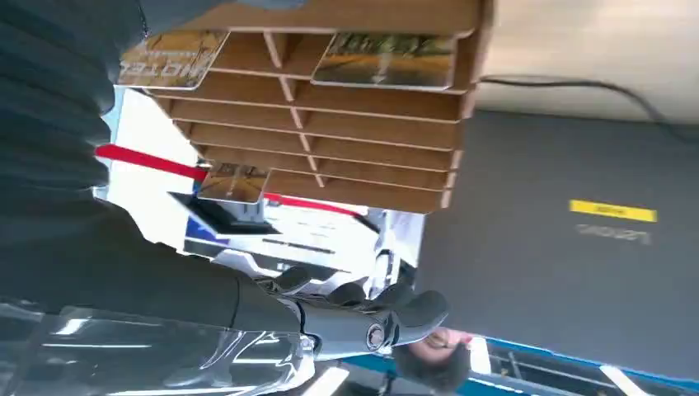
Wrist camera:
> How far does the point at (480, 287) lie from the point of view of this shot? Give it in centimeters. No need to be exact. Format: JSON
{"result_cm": 35}
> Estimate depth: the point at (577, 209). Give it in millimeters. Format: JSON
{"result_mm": 359}
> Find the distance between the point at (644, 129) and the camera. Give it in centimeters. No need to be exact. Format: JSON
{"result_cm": 38}
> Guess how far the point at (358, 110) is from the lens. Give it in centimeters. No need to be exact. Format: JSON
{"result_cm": 21}
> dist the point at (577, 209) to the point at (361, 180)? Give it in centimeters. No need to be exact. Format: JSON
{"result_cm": 24}
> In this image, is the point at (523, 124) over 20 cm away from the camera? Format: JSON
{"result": true}
